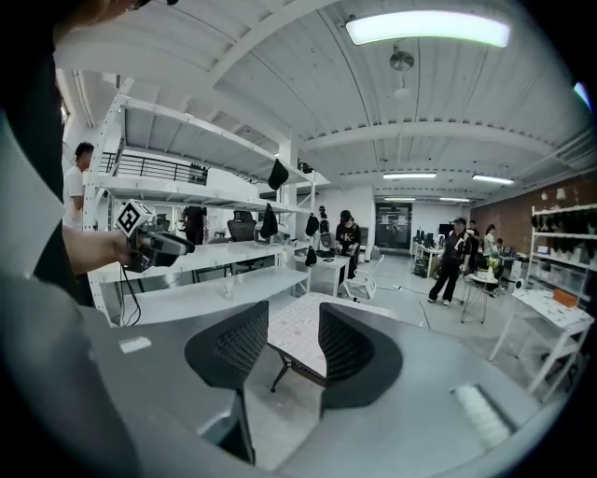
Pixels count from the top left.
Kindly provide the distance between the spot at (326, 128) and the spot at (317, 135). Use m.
0.32 metres
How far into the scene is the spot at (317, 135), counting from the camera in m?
2.71 metres
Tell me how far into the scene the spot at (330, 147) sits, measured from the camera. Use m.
3.04 metres
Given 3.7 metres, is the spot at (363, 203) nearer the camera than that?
no
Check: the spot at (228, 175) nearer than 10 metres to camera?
yes
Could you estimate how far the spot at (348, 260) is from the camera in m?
2.41 metres
